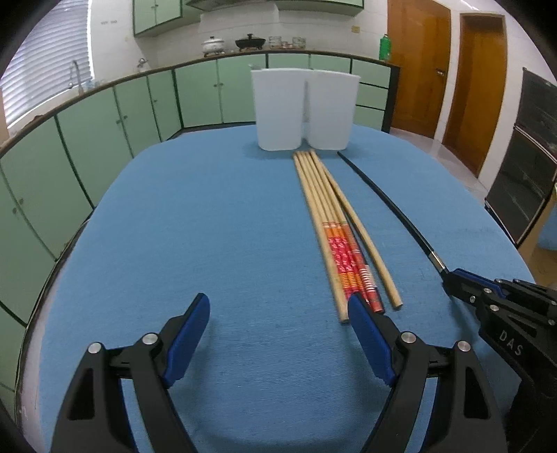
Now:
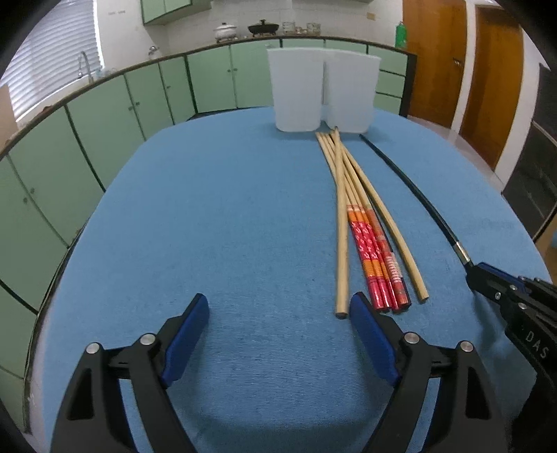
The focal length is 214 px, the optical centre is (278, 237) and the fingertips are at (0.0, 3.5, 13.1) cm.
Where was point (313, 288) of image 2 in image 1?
[295, 298]
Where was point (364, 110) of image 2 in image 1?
[343, 128]
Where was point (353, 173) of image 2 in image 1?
[330, 190]
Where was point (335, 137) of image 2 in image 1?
[313, 155]
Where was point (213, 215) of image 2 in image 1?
[201, 229]
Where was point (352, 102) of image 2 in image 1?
[331, 121]
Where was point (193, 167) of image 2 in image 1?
[180, 185]
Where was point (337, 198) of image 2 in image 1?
[315, 215]
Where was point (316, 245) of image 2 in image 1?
[296, 259]
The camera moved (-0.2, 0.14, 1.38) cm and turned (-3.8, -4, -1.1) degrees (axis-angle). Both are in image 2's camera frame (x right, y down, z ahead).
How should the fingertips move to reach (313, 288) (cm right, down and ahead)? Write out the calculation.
Same point in image 1: (295, 298)
Lens distortion: small
Without the rotation = (295, 298) rotated by (3.8, 4, 1.1) degrees = (309, 284)
Disparity in x = 309 − 313 = -4 px, too small to triangulate
Estimated depth ≈ 12.9 cm
Right of the camera ≈ 2.2 cm
Down from the camera ≈ 3.2 cm
From the fingertips = (right, down, depth) − fingertips = (2.2, 3.2, 12.9) − (0.0, 3.5, 13.1) = (2.2, -0.3, -0.2) cm
Is that point where the fingertips would close? maybe
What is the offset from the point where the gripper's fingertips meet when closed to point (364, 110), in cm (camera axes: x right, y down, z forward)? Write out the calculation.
Same point in image 1: (343, 128)
Lens distortion: too large to triangulate
Estimated depth ≈ 24.4 cm
Right of the camera ≈ 12.1 cm
Down from the camera ≈ -17.8 cm
From the fingertips = (right, down, depth) − fingertips = (12.1, -17.8, 24.4) − (0.0, 3.5, 13.1) = (12.1, -21.3, 11.3) cm
Is that point where the fingertips would close? no
